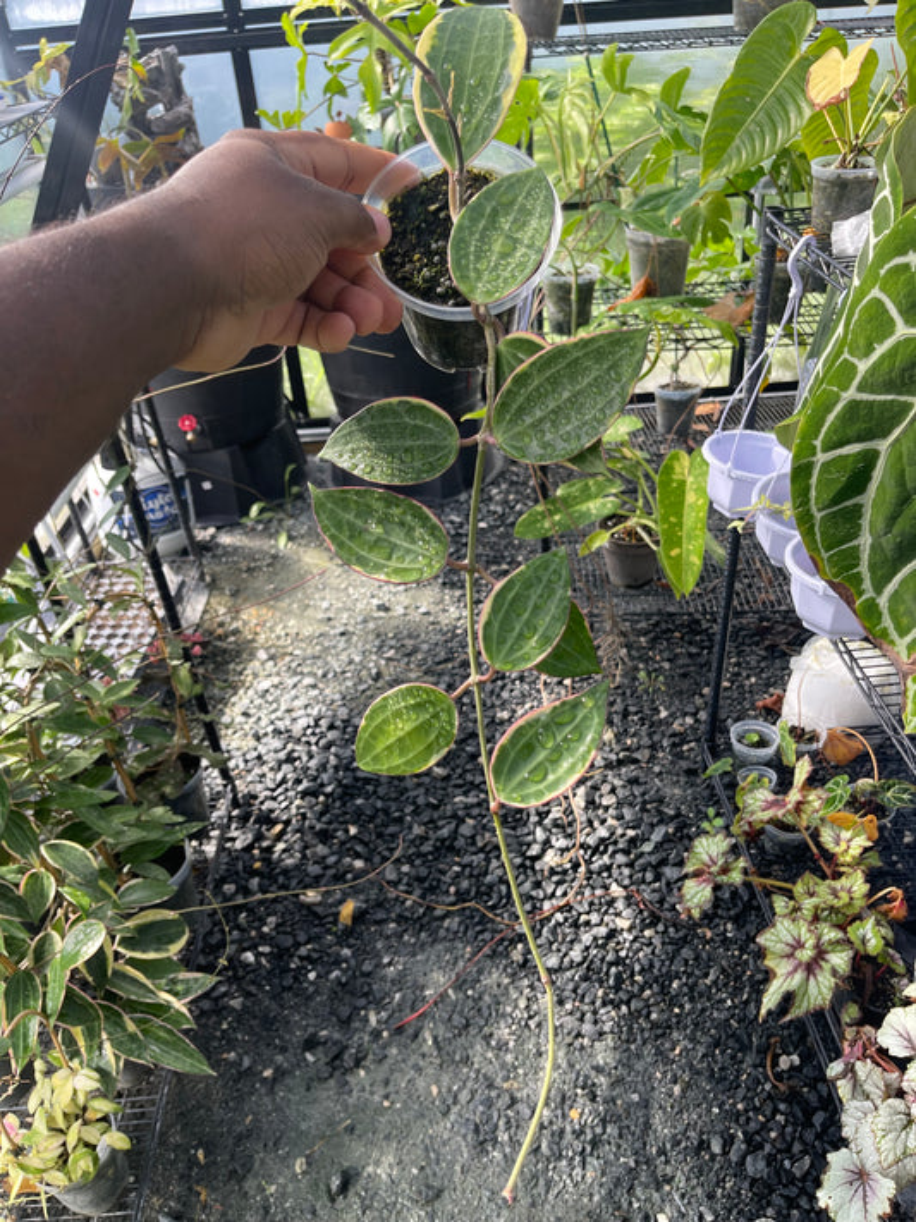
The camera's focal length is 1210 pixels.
How far is the potted plant at [812, 901] from me, looking through this camera? Reply in plain English.
Looking through the camera, the potted plant at [812, 901] is about 42.9 in away.
Any idea how far the trailing vine stem at [492, 791] is from point [906, 447]? Reply in plain English.
The segment joining the trailing vine stem at [492, 791] and point [906, 447] has a length of 11.3 in.
How far is point [411, 265] from me, looking through this camera? Reply in plain English.
Judging by eye, point [411, 265] is 27.5 in from the camera.
Pick the farther one: point [83, 382] or the trailing vine stem at [492, 791]. Reply in plain English.
Depth comparison of point [83, 382] and the trailing vine stem at [492, 791]: the farther is the trailing vine stem at [492, 791].
